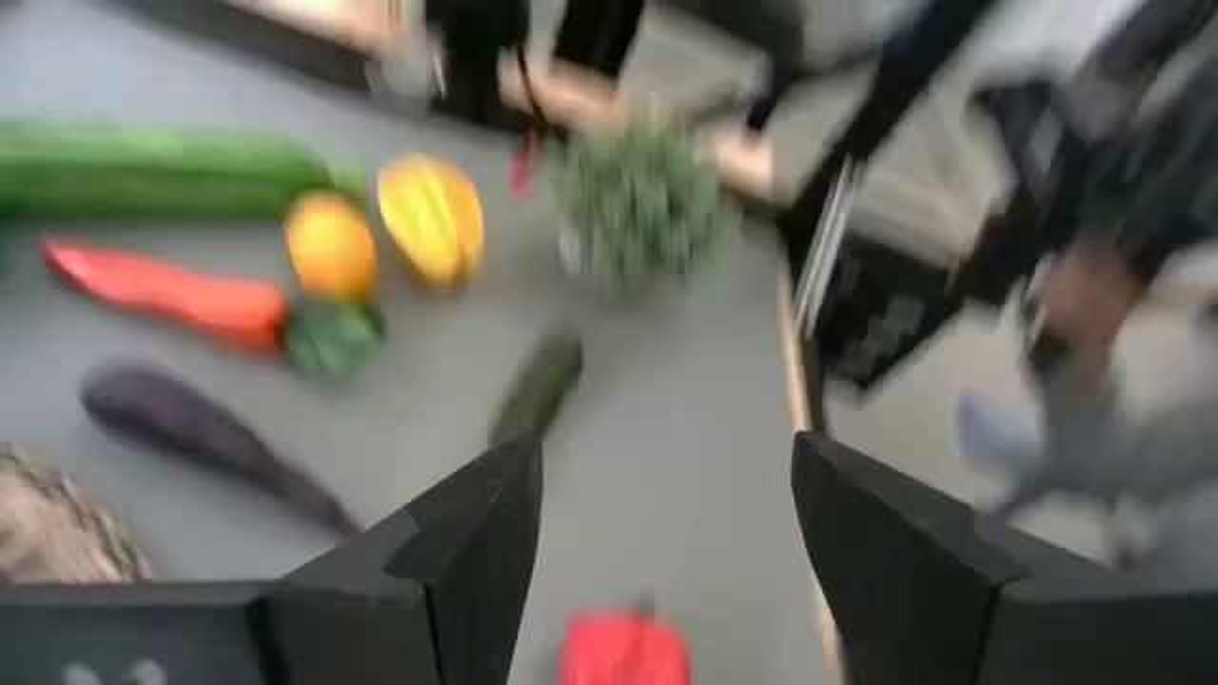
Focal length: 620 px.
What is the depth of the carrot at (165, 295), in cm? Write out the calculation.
Actual span ~ 13.7 cm
Edge pixels: (54, 271), (282, 322)
Span in the image = sqrt((282 - 54)**2 + (322 - 271)**2) = 234 px
Distance from the camera = focal length * actual span / span in the image = 620 * 13.7 / 234 = 36.3 cm
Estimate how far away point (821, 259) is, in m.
0.590
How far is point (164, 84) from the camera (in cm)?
48.0
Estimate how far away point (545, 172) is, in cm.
57.1
